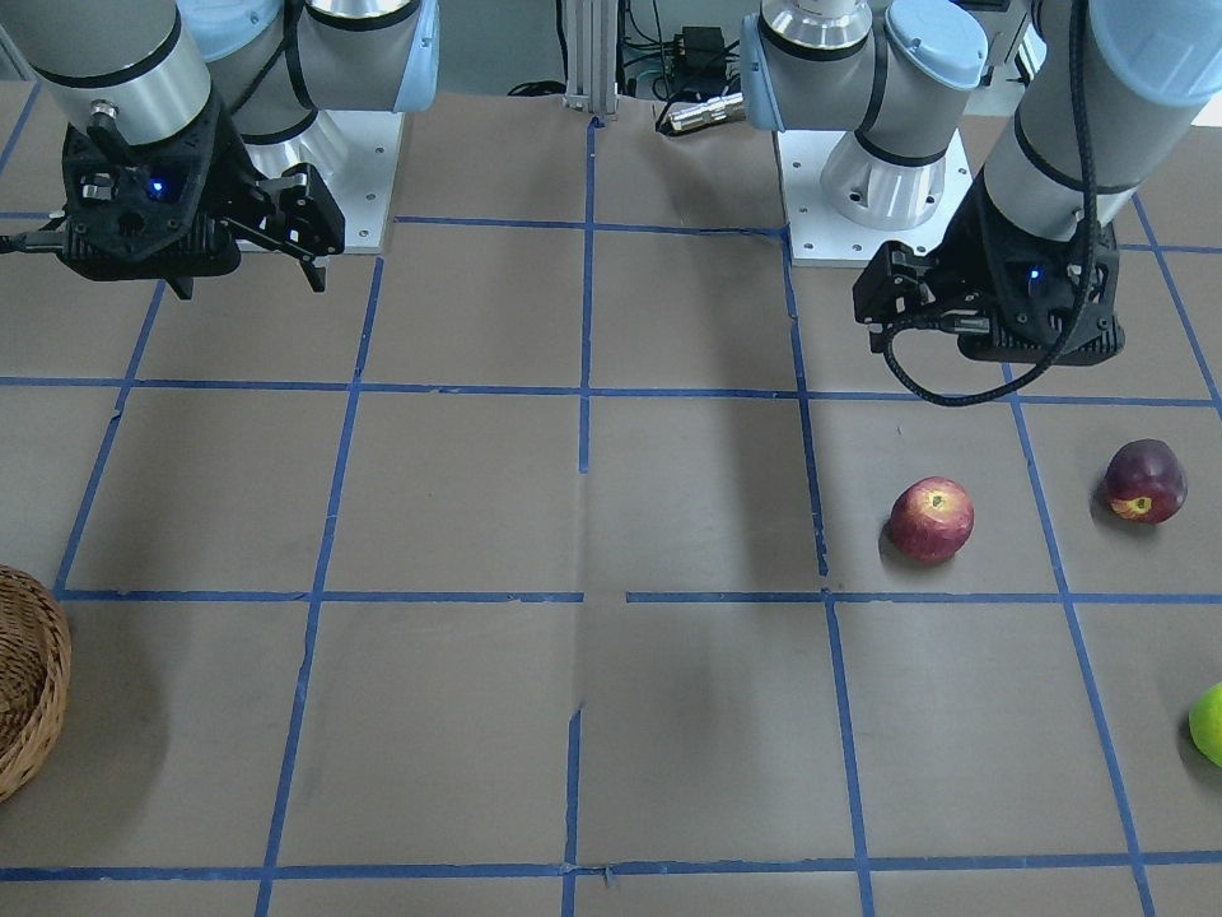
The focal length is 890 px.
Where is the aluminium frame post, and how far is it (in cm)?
(591, 26), 108.8 cm
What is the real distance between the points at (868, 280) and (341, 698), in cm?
57.6
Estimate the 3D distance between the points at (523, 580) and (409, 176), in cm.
56.7
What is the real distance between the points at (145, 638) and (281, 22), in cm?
62.1
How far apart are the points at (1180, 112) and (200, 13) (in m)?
0.893
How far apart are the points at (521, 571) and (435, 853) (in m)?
0.259
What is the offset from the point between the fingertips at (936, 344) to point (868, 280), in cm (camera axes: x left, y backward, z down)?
6.7, 6.9, -3.3
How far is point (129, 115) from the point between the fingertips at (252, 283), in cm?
19.6
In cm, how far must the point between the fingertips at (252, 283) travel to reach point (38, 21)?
24.9
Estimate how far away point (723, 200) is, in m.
1.113
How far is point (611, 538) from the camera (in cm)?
88.3
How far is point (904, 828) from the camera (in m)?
0.765
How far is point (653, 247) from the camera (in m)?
1.082
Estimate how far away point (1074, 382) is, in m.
1.003
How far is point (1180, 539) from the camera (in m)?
0.911
